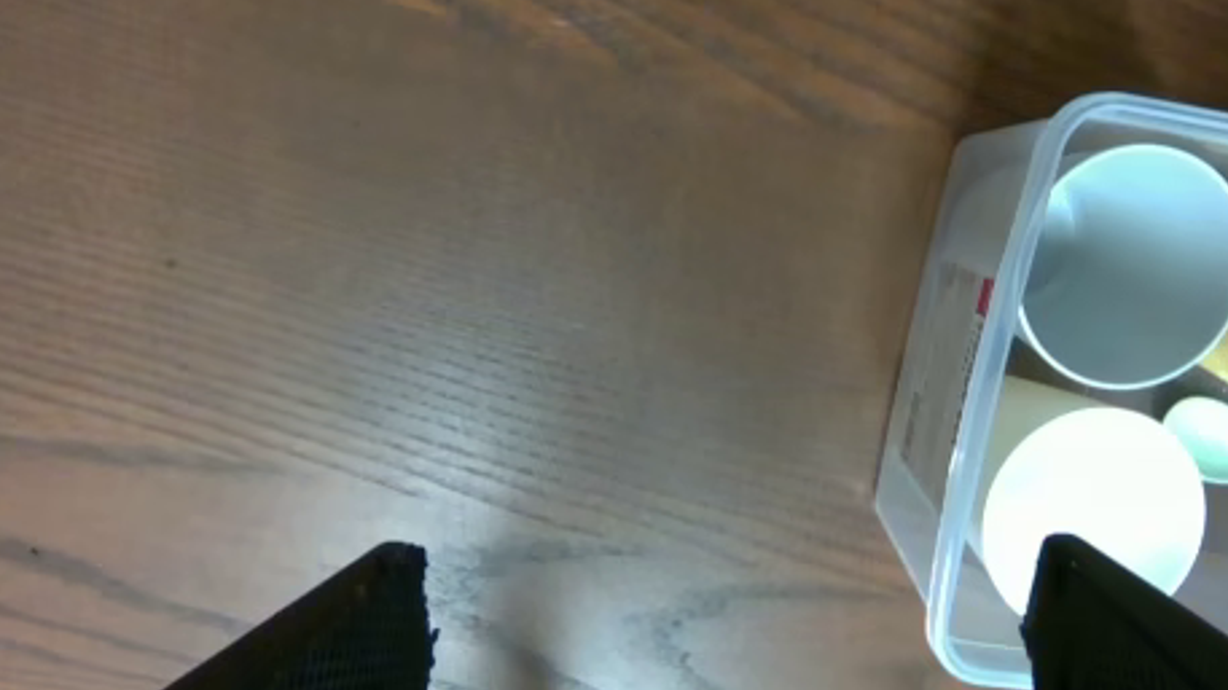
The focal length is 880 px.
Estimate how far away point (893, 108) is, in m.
0.34
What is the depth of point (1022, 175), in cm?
26.1
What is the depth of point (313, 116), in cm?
31.5
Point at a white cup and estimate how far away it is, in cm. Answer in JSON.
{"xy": [1137, 283], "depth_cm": 31.0}
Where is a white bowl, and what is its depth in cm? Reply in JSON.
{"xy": [1100, 484], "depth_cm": 27.6}
